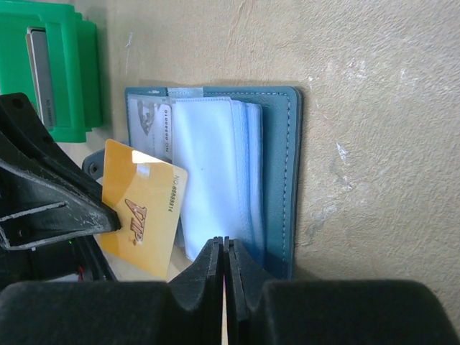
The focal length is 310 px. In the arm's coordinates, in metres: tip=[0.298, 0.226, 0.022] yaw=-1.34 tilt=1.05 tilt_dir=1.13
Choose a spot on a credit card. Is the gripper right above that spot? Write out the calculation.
Credit card: pixel (144, 182)
Going straight down, the gripper lands at: (229, 230)
Gap right in the picture ≈ -0.060 m
Gap up in the picture ≈ 0.013 m
Picture right, in the arm's axes = (cos(yaw), sin(yaw)) = (cos(-1.34), sin(-1.34)) = (0.229, -0.973)
Picture up, in the arm's axes = (-sin(yaw), cos(yaw)) = (0.973, 0.229)
Move = gap right × picture right + gap up × picture up = -0.060 × (0.229, -0.973) + 0.013 × (0.973, 0.229) = (-0.001, 0.061) m
Target = tip + move = (0.298, 0.226) + (-0.001, 0.061) = (0.297, 0.287) m
Distance to move = √((-0.001)² + 0.061²) = 0.061 m
Lined up (within 0.02 m)? 0.061 ≥ 0.02, so no
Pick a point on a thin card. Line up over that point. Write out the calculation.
Thin card: pixel (148, 107)
Going straight down, the gripper lands at: (229, 230)
Gap right in the picture ≈ -0.081 m
Gap up in the picture ≈ 0.056 m
Picture right, in the arm's axes = (cos(yaw), sin(yaw)) = (cos(-1.34), sin(-1.34)) = (0.229, -0.973)
Picture up, in the arm's axes = (-sin(yaw), cos(yaw)) = (0.973, 0.229)
Move = gap right × picture right + gap up × picture up = -0.081 × (0.229, -0.973) + 0.056 × (0.973, 0.229) = (0.036, 0.092) m
Target = tip + move = (0.298, 0.226) + (0.036, 0.092) = (0.334, 0.318) m
Distance to move = √(0.036² + 0.092²) = 0.099 m
Lined up already (within 0.02 m)? 0.099 ≥ 0.02, so no
